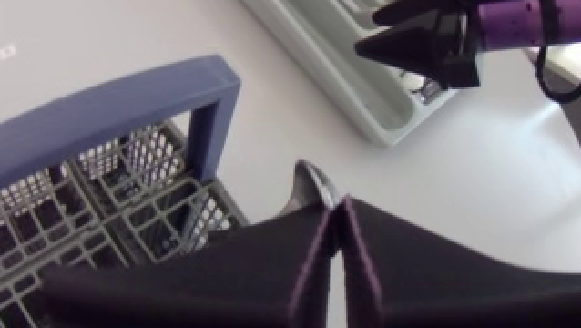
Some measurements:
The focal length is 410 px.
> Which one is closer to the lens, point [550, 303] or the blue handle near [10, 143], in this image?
point [550, 303]
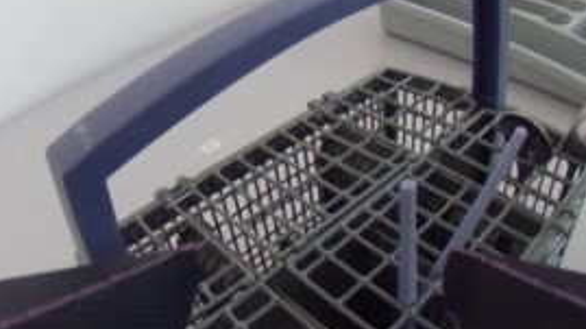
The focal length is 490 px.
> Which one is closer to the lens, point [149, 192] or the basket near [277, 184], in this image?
the basket near [277, 184]
